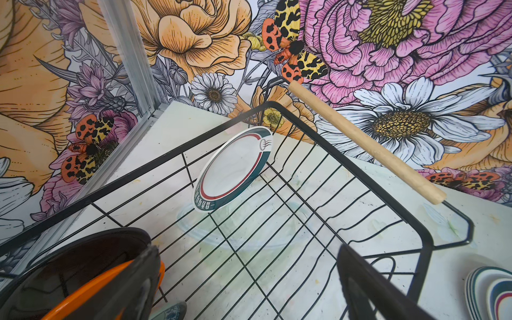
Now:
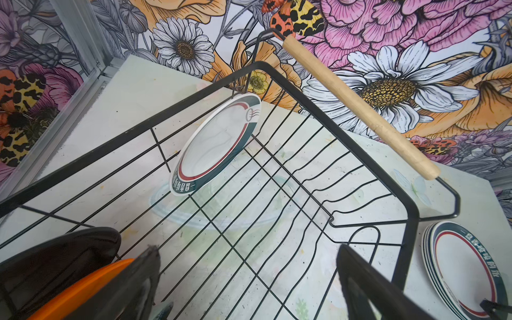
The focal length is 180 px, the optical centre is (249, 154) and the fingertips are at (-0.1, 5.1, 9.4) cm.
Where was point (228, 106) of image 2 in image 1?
[242, 135]
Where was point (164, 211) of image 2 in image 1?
[187, 227]
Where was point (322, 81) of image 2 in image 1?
[322, 115]
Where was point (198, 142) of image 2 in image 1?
[218, 166]
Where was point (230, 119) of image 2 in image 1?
[246, 147]
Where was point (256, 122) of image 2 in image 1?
[269, 151]
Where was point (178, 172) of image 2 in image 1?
[200, 190]
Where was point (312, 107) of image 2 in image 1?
[318, 136]
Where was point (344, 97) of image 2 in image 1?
[342, 127]
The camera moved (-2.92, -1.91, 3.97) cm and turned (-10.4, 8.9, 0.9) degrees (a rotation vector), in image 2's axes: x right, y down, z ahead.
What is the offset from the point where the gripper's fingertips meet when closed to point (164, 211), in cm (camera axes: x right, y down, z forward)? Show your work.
Match in image 1: (187, 227)
Lens distortion: small, but non-square pixels can throw off triangulation
Estimated depth ≈ 30.1 cm
Right of the camera ≈ -14.2 cm
Down from the camera ≈ 9.0 cm
Offset = (right, down, depth) − fingertips = (-14.2, 9.0, 30.1) − (-0.1, 5.1, 9.4) = (-14.1, 3.9, 20.7) cm
If I closed now, would that point be between the fingertips? no
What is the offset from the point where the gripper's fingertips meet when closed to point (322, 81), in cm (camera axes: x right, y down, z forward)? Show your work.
Match in image 1: (322, 115)
Lens distortion: small
Without the rotation = (322, 115) rotated by (10.4, -8.9, -0.9) degrees = (293, 81)
Parallax in x = 293 − 322 = -29 px
Pixels from centre = 293 − 249 = 44 px
Depth = (focal length × move right − pixels from centre × move ahead) / parallax = (180 × (-2.92) − 44 × 3.97) / (-29) = (-525.6 − 174.68) / (-29) = -700.28 / (-29) = 24.1 cm
Right of the camera ≈ 9.8 cm
Down from the camera ≈ -9.2 cm
Offset = (right, down, depth) − fingertips = (9.8, -9.2, 24.1) − (-0.1, 5.1, 9.4) = (9.9, -14.3, 14.7) cm
If I closed now, would that point be between the fingertips? no
